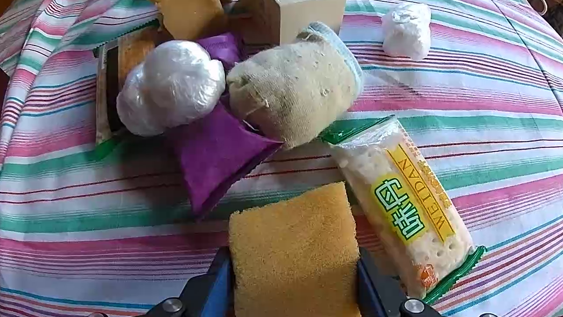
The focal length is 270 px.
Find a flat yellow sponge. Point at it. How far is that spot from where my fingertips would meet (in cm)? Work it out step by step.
Where the fingertips would meet: pixel (294, 255), depth: about 12.9 cm
Flat yellow sponge: pixel (293, 265), depth: about 10.2 cm
Ahead = object depth - fingertip depth = 10.2 - 12.9 = -2.7 cm
Right of the fingertips: about 0.0 cm
Down from the fingertips: about -0.3 cm
Distance = sqrt(ahead^2 + right^2 + down^2) = sqrt((-2.7)^2 + 0.0^2 + (-0.3)^2) = 2.7 cm
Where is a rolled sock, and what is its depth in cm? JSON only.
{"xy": [298, 89], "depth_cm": 12.4}
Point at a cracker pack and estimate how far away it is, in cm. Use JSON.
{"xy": [403, 207], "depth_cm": 12.8}
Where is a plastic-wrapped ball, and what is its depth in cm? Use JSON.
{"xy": [169, 89], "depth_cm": 11.2}
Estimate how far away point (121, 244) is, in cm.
13.2
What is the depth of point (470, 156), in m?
0.166
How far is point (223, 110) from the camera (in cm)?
12.6
